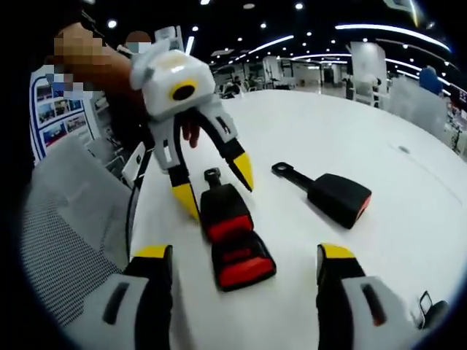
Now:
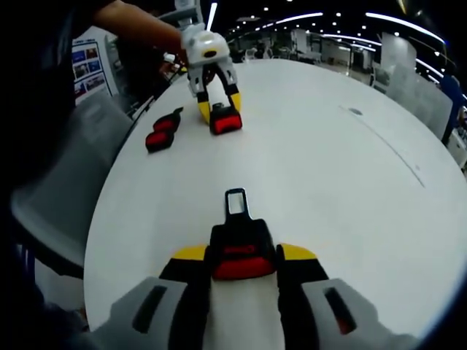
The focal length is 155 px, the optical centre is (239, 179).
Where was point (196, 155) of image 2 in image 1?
hidden
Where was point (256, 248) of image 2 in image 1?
on the gripper
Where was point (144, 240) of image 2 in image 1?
out of view
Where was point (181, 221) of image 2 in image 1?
out of view
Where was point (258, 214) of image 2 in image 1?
out of view
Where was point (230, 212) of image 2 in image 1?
out of view
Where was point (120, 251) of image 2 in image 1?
out of view
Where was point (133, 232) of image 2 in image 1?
out of view
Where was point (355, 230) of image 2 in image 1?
out of view
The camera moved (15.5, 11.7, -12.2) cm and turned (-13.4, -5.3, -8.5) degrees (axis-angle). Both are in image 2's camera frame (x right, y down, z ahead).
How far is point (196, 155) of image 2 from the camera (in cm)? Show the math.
Match in image 1: hidden, so can't triangulate
Depth by eye ≈ 22.7 cm
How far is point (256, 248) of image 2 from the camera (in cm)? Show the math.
Match in image 1: it moves with the camera, so can't triangulate
Depth by eye ≈ 10.4 cm
